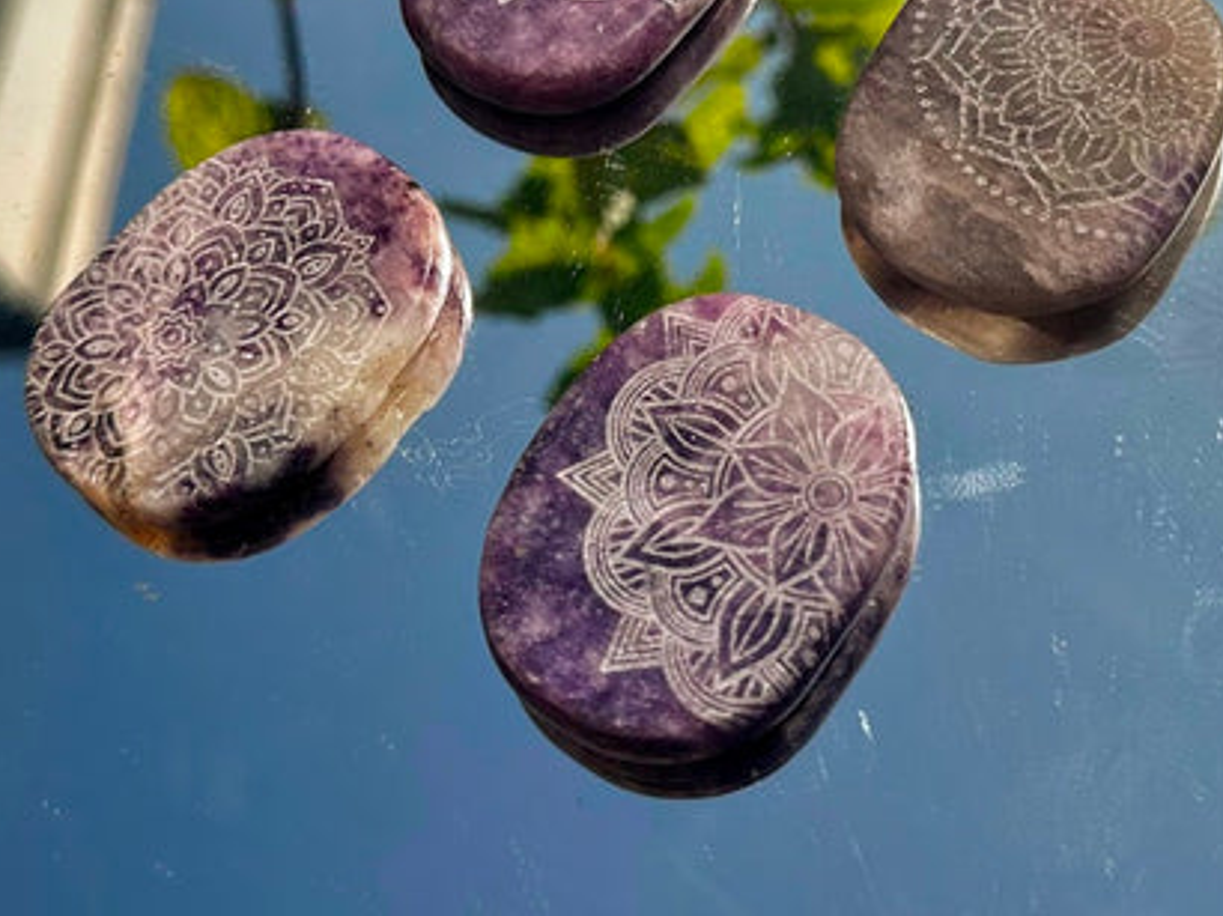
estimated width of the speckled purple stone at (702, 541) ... 33 millimeters
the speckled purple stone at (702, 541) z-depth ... 261 millimeters
